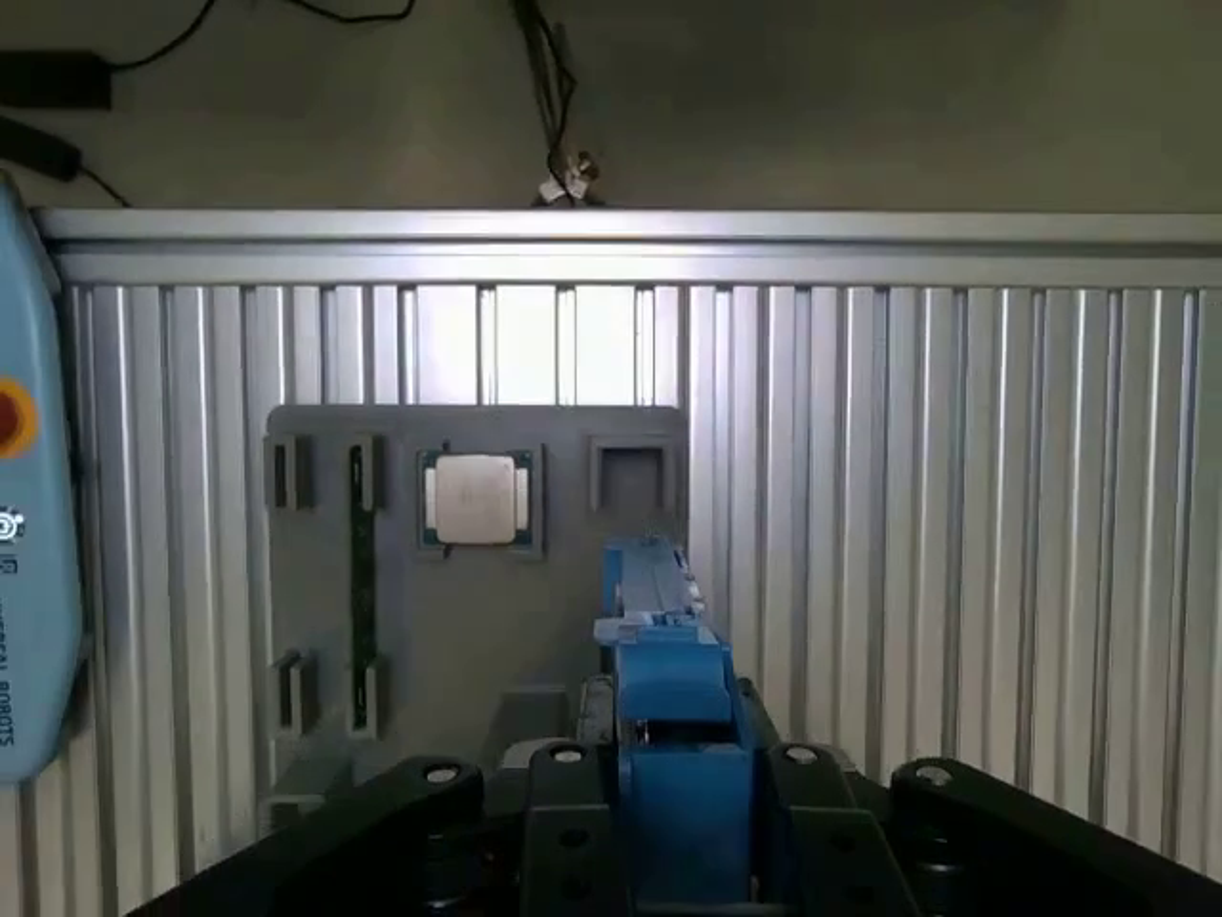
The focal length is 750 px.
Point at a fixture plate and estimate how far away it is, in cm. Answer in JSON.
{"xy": [480, 631], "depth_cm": 37.5}
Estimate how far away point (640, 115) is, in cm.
117.6
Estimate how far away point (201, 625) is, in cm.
37.8
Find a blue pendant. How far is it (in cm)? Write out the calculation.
Pixel: (29, 556)
Opposite edges: (42, 245), (42, 768)
Size in the image = 768 - 245 = 523 px
Actual size ~ 24.5 cm
Distance from the camera = focal length * actual size / size in the image = 750 * 24.5 / 523 = 35.1 cm
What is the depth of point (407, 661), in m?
0.375
